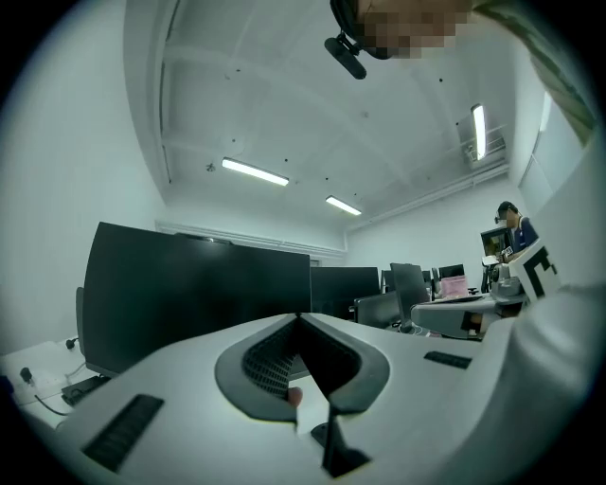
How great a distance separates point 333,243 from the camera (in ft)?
15.391

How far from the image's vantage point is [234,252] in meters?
0.299

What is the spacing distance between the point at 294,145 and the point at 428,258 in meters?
3.898

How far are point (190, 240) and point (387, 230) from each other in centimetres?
449.7

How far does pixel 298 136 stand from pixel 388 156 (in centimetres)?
191.9

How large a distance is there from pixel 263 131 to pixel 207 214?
7.043 feet

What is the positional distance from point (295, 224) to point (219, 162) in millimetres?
2507

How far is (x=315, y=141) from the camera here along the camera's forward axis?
2.310 meters

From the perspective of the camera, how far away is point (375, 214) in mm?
4101

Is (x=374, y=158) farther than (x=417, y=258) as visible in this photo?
No

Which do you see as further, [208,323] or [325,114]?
[325,114]

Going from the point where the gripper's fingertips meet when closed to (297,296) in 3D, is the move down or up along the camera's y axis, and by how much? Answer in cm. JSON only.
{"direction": "down", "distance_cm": 7.9}

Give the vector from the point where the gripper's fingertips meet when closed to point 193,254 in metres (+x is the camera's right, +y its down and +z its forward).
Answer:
(-0.229, -0.031, 0.143)

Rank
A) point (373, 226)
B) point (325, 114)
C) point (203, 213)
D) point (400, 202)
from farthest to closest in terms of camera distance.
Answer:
point (373, 226), point (400, 202), point (203, 213), point (325, 114)

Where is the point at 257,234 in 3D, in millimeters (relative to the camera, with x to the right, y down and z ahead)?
(-1042, -216, 3265)

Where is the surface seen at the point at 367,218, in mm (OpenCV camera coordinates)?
(2147, -820, 4350)

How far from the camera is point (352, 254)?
4.651 metres

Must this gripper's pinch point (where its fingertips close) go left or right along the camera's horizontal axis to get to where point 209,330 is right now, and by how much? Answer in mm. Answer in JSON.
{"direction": "left", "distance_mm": 187}

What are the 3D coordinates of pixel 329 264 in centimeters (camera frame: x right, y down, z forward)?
(93.7, 72.3, 479.0)

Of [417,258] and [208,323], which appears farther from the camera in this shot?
[417,258]

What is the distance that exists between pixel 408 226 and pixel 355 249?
5.896 ft

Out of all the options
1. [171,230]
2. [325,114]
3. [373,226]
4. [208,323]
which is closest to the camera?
[208,323]

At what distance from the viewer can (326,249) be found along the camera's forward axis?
4.282 meters

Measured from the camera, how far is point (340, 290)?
37.08 inches

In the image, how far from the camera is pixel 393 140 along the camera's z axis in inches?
83.22

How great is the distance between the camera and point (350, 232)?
492.0cm

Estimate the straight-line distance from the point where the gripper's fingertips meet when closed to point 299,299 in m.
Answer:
0.249
